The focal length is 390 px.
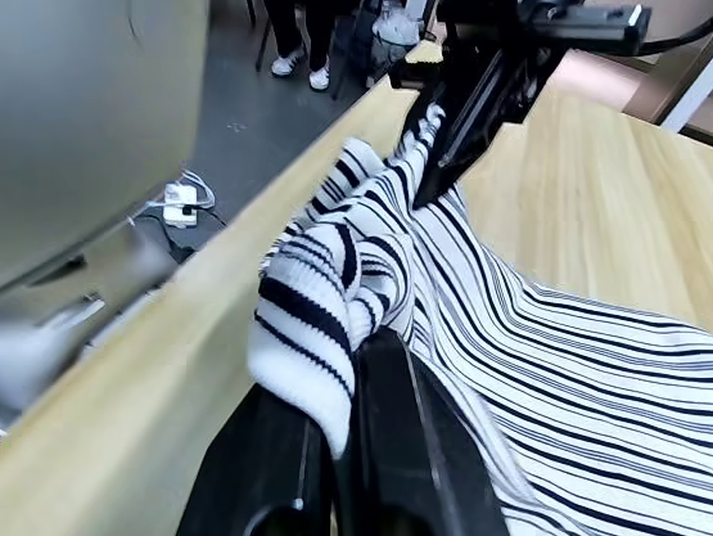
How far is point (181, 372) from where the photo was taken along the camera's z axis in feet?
0.544

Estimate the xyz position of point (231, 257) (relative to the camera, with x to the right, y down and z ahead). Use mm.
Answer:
(-71, -6, 221)

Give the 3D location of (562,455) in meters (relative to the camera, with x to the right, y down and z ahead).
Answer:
(0.092, 0.084, 0.170)

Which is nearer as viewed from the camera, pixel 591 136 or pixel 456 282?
pixel 456 282

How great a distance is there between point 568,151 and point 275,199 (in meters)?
0.353

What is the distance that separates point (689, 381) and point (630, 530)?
0.365 feet

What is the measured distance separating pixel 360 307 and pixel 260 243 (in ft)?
0.532

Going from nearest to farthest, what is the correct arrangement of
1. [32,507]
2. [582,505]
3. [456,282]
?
[32,507] → [582,505] → [456,282]

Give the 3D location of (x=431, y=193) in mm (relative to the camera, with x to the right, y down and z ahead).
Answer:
(34, -33, 181)

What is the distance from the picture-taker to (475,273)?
8.87 inches

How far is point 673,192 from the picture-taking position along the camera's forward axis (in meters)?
0.432

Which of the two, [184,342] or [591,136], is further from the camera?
[591,136]

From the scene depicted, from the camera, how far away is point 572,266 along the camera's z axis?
293 millimetres

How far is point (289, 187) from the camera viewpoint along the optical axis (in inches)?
11.15

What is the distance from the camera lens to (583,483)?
0.162 metres

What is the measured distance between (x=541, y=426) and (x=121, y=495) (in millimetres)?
176

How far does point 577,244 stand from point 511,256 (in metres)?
0.072

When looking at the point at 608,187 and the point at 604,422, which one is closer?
the point at 604,422

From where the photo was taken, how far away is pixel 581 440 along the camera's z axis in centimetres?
17.7

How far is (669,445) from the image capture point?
184 mm

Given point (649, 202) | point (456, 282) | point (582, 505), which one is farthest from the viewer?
point (649, 202)

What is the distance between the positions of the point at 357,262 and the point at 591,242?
30.5 centimetres

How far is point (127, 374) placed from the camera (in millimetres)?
160
